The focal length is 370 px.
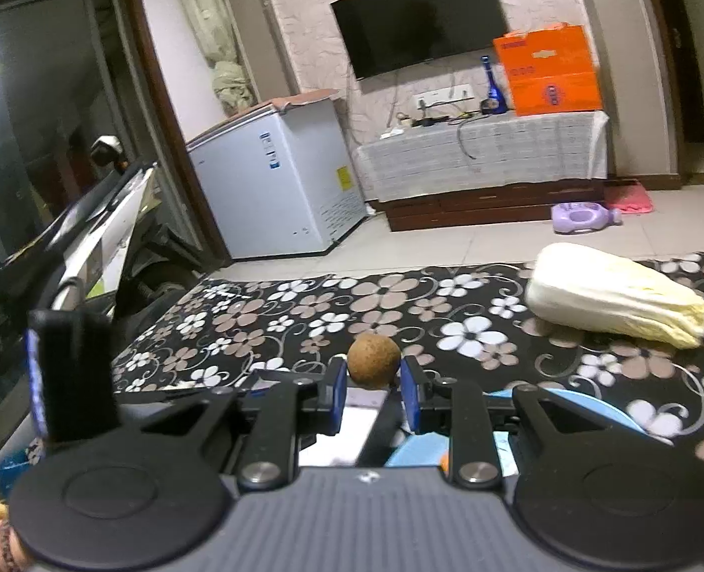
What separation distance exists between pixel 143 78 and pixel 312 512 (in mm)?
2685

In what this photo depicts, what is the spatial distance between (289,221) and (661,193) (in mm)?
2100

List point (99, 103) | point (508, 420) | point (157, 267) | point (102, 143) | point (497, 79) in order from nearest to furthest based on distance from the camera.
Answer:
1. point (508, 420)
2. point (102, 143)
3. point (157, 267)
4. point (497, 79)
5. point (99, 103)

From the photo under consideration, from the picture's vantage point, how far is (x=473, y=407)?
0.268 feet

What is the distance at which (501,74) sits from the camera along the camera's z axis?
1.570 metres

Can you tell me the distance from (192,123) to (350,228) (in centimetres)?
130.3

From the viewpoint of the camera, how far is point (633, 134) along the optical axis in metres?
1.408

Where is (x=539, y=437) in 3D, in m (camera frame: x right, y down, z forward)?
(0.037, 0.031, 0.063)

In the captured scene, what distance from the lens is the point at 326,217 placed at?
2063mm

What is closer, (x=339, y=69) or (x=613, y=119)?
(x=613, y=119)

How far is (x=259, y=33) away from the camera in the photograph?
6.672 feet

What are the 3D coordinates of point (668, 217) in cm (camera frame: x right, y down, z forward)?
(145.2, -30.7, 122.5)

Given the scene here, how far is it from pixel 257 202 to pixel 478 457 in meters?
2.164

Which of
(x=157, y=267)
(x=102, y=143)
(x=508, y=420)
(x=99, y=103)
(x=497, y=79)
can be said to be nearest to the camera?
(x=508, y=420)

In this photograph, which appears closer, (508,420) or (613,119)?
(508,420)

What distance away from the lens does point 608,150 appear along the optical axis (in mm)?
1456

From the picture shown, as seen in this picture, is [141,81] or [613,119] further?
[141,81]

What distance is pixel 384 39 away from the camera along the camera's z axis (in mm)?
1765

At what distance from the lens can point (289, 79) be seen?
85.25 inches

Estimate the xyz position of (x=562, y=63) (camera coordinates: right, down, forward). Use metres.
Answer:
(0.858, -0.917, 1.144)

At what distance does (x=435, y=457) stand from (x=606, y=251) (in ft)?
4.431

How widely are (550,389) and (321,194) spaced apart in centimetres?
186.6

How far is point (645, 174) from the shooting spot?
1483 millimetres
